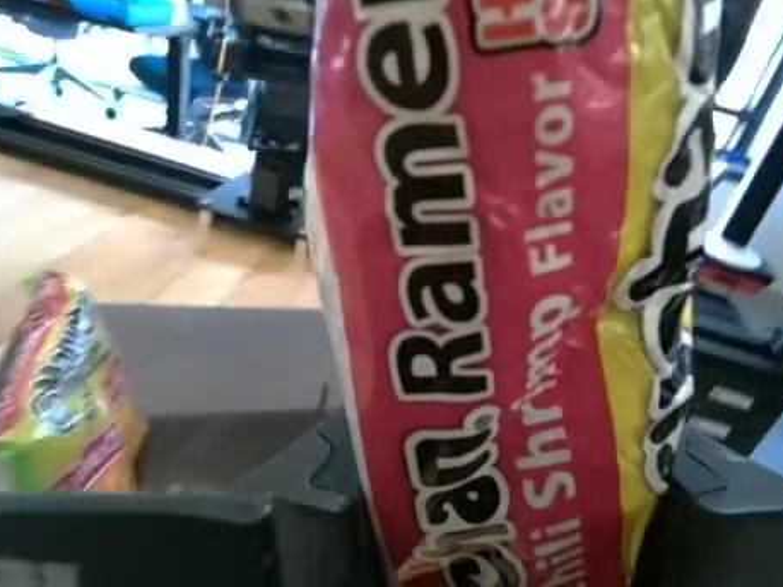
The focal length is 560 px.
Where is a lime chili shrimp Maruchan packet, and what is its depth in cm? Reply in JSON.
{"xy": [515, 83], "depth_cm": 5.1}
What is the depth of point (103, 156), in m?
0.64
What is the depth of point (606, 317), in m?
0.06
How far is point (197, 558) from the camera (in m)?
0.04
